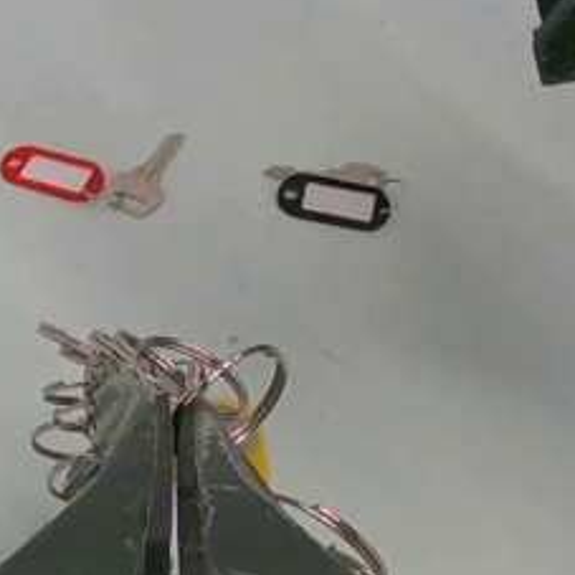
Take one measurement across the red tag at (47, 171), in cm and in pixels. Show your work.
Real size ≈ 4.7 cm
Edge pixels: (4, 160), (102, 186)
Size in pixels = sqrt((102 - 4)^2 + (186 - 160)^2) = 101 px
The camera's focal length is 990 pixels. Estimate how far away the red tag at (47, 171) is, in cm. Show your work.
Depth = focal length * real size / size in pixels = 990 * 4.7 / 101 = 46.1 cm
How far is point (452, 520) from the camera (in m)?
0.342
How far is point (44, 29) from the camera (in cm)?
50.0
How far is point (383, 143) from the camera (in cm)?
45.3
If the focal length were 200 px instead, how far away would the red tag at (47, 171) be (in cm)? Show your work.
Depth = focal length * real size / size in pixels = 200 * 4.7 / 101 = 9.3 cm
